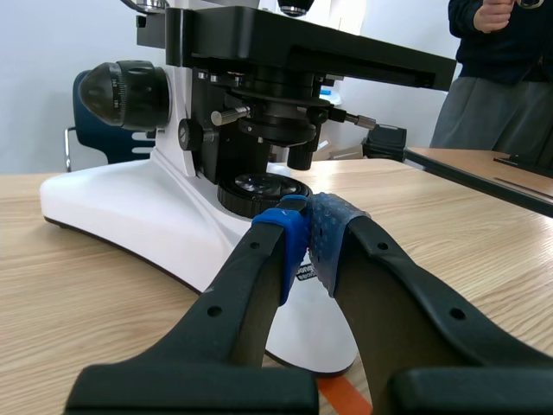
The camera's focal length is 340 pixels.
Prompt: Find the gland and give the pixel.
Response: I don't see any gland in this image.

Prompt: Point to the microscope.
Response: column 112, row 201

